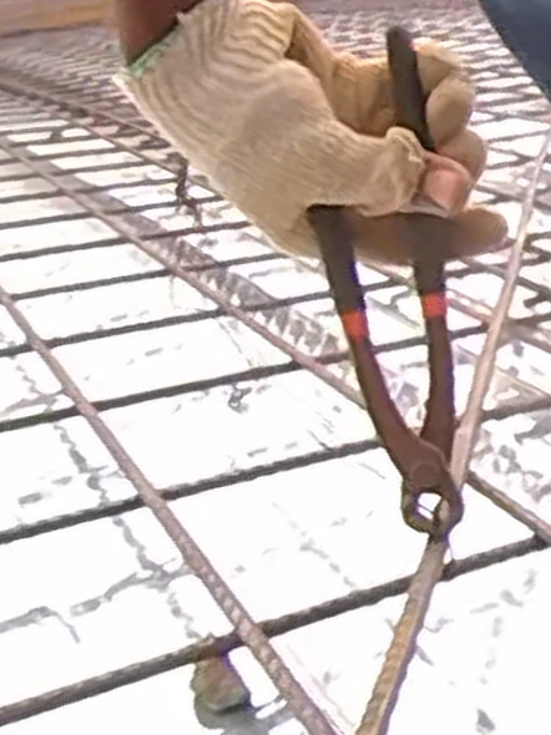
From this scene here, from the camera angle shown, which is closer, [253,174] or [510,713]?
[253,174]

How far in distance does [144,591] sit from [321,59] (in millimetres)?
286

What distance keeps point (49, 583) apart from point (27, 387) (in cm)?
27.8

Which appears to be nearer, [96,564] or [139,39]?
[139,39]

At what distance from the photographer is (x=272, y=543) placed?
830 millimetres

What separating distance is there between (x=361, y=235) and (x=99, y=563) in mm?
234

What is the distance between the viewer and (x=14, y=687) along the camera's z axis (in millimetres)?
598

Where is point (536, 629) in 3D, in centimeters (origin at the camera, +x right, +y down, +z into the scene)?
(15.1, 15.1, 67.7)

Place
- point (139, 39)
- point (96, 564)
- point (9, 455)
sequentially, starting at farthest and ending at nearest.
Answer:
point (9, 455) → point (96, 564) → point (139, 39)

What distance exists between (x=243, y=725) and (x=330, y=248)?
7.73 inches

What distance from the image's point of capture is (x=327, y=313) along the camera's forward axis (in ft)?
3.12

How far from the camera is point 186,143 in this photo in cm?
48.3

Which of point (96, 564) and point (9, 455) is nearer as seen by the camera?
point (96, 564)

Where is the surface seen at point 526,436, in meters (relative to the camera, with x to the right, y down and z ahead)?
(0.149, 0.041, 0.693)

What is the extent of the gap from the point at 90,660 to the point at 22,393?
30.9 cm

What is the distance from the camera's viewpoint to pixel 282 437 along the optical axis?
0.96 metres

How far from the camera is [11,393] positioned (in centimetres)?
87.8

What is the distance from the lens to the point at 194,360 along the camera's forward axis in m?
1.22

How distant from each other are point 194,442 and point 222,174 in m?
0.47

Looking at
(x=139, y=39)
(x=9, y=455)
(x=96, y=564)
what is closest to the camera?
(x=139, y=39)

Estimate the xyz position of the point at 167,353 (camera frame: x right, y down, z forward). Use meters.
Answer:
(-0.108, -0.015, 1.217)

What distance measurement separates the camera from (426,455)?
513 mm

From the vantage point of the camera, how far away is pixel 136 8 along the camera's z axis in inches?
18.03
